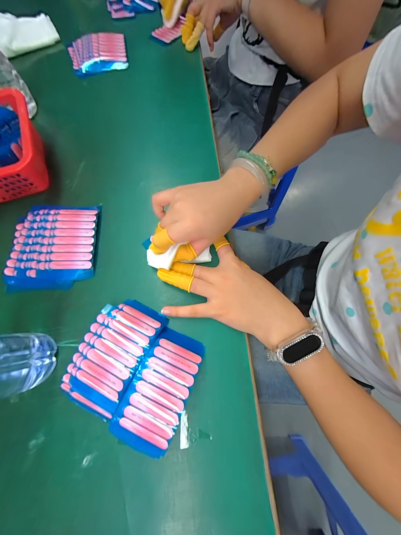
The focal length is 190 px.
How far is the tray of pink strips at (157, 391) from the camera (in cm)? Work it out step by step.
Edges: (185, 335), (132, 448)
True size ≈ 13.6 cm
Size in the image = √((185 - 132)² + (448 - 335)²) = 125 px
Distance from the camera = focal length · true size / size in the image = 190 · 13.6 / 125 = 20.7 cm
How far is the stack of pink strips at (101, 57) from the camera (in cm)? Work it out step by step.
Edges: (69, 56), (125, 45)
True size ≈ 11.7 cm
Size in the image = √((125 - 69)² + (56 - 45)²) = 57 px
Distance from the camera = focal length · true size / size in the image = 190 · 11.7 / 57 = 39.0 cm
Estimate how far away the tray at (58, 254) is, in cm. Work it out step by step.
Edges: (6, 261), (95, 261)
True size ≈ 12.5 cm
Size in the image = 95 - 6 = 89 px
Distance from the camera = focal length · true size / size in the image = 190 · 12.5 / 89 = 26.7 cm
